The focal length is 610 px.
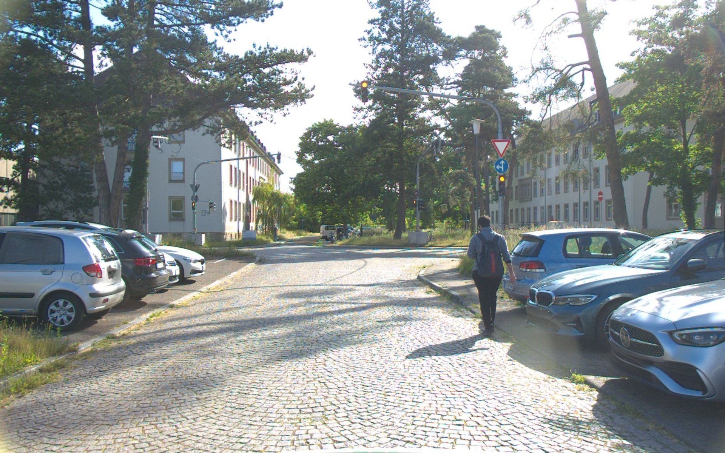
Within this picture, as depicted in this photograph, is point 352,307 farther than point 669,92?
No

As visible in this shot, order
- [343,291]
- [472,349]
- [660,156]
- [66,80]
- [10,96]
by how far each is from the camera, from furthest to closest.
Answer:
[660,156] > [66,80] > [10,96] > [343,291] > [472,349]

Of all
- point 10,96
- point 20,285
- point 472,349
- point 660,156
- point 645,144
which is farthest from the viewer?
point 645,144

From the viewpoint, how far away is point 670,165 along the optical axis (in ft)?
109

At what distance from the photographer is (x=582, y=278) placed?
814 cm

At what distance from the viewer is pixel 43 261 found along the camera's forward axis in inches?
362

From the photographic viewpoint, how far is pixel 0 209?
177ft

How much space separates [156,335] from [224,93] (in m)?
19.6

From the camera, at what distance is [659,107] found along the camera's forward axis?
121 feet

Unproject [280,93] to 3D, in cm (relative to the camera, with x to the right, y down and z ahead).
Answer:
(-422, -595, 2935)

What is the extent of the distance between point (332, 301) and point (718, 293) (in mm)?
7963

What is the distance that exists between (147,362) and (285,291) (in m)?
7.64

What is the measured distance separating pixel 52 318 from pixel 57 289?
0.42 metres

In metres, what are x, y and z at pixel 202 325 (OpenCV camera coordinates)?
(-2.62, 1.55, 9.62)

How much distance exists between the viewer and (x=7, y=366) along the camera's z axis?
6623 millimetres

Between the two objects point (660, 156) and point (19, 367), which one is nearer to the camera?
point (19, 367)

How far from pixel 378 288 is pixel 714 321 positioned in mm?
10612

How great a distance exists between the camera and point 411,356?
7.32 meters

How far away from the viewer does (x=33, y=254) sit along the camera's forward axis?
364 inches

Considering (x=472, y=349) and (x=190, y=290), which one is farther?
(x=190, y=290)

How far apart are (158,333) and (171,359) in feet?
7.21

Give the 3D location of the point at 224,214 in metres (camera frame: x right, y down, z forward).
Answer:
(-13.88, -0.71, 58.57)

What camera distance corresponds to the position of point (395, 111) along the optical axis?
5079cm
